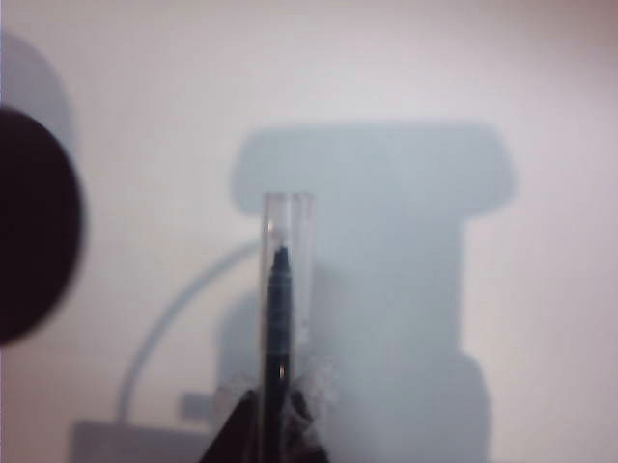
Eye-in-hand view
Question: The spot at pixel (166, 130) is further than the spot at pixel (583, 444) by how much?
Answer: roughly 2.6 centimeters

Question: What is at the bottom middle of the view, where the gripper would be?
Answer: A dark, pen-like object with a clear tube around its tip is held there.

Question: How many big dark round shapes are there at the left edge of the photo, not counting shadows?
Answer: There is one.

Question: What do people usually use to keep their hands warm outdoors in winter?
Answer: Gloves or mittens

Question: How far is the pen at (278, 299) from me, looking through this camera?
Answer: roughly 10.4 centimeters

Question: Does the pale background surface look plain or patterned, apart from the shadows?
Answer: Plain

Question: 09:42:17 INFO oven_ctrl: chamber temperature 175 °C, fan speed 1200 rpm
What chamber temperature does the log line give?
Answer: 175 °C

